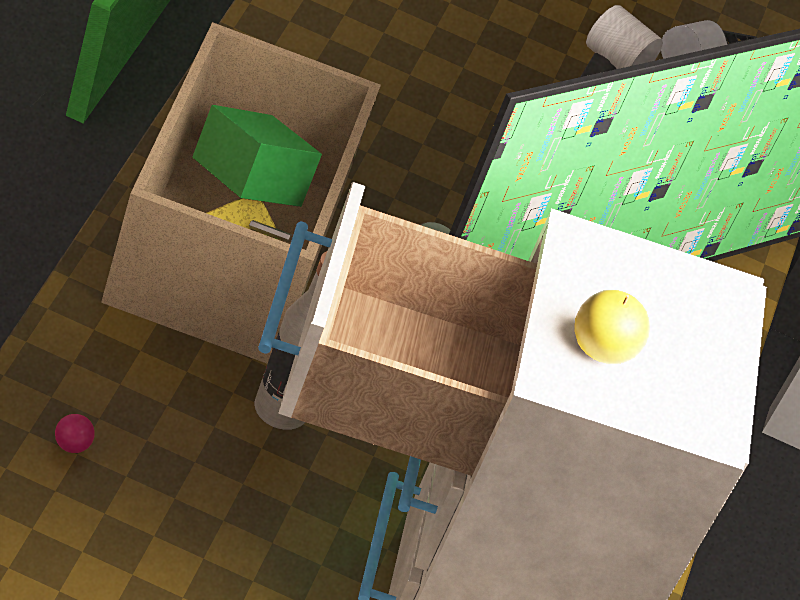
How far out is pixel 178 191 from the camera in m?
2.765

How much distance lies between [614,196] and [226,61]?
0.500m

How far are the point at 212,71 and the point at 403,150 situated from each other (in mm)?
283

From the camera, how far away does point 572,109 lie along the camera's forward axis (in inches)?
92.16

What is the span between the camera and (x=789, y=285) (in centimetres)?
401.2

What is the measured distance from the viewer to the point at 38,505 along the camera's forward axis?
95.34 inches

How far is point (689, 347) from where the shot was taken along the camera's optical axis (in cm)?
215.6

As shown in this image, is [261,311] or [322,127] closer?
[261,311]

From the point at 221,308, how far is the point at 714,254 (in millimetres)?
561

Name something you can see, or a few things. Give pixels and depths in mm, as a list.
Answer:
- ball (74, 433): 2449 mm

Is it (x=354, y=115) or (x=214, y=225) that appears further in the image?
(x=354, y=115)

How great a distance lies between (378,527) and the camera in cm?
240.6

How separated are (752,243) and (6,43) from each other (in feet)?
5.619

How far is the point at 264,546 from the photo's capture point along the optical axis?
246.3 cm

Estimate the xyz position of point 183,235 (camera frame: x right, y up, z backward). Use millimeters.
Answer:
(-224, 67, -2528)

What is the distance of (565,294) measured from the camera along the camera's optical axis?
2.159 m

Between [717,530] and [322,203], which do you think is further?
[717,530]

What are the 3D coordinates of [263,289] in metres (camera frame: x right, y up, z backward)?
(-0.143, 0.011, -2.555)
